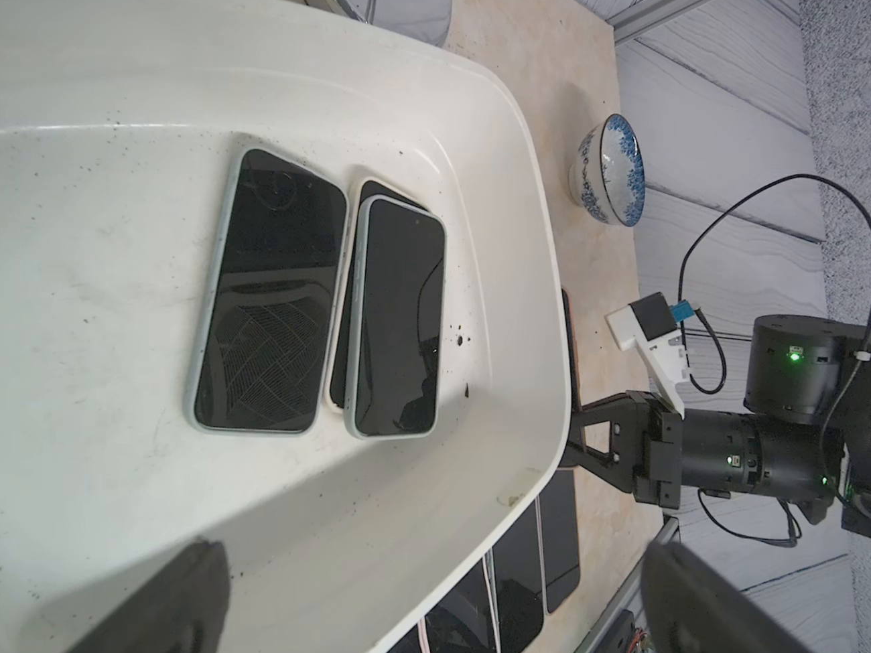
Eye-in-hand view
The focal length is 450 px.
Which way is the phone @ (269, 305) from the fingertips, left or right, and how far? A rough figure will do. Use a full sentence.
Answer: The left-right offset of the phone @ (269, 305) with respect to the end effector is 8 cm left.
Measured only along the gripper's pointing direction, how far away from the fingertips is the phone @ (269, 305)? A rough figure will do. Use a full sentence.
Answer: Along the gripper's pointing direction, the phone @ (269, 305) lies ahead of the fingertips by 16 cm.
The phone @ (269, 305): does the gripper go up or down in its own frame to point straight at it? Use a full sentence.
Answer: For pointing at the phone @ (269, 305), the required vertical shift in the gripper's own frame is down.
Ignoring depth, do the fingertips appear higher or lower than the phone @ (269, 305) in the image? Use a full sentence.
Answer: In the image, the fingertips appear lower than the phone @ (269, 305).
